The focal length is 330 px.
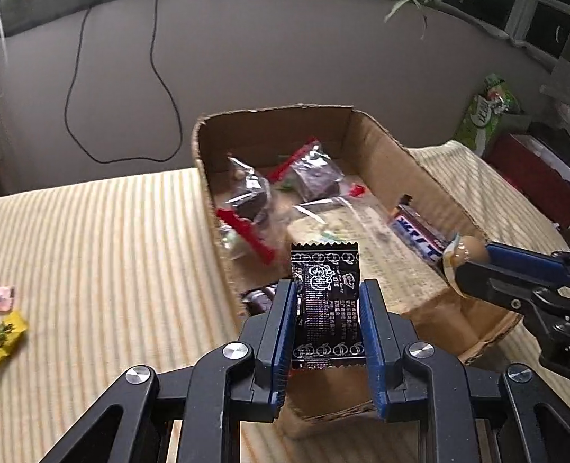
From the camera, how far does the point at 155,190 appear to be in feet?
0.961

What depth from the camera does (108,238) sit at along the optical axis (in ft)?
0.809

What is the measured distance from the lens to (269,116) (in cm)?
29.6

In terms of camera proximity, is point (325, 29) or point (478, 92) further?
point (478, 92)

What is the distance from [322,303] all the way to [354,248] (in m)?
0.027

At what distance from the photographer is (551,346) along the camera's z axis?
0.269ft

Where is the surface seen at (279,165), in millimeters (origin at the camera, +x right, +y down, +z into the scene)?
(-7, -67, 331)

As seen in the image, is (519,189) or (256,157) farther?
(519,189)

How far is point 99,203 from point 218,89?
386 mm

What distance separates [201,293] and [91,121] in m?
0.484

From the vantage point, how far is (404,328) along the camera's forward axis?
3.55 inches

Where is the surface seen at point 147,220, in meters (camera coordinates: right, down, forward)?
(-0.120, -0.008, 0.267)

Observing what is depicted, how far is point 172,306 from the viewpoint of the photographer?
216 millimetres

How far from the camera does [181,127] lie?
0.601 m

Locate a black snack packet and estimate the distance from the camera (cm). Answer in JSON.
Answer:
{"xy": [327, 303], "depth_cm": 12.1}

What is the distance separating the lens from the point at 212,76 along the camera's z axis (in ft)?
1.787

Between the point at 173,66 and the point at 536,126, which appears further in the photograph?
the point at 536,126

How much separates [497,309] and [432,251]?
2.68 inches
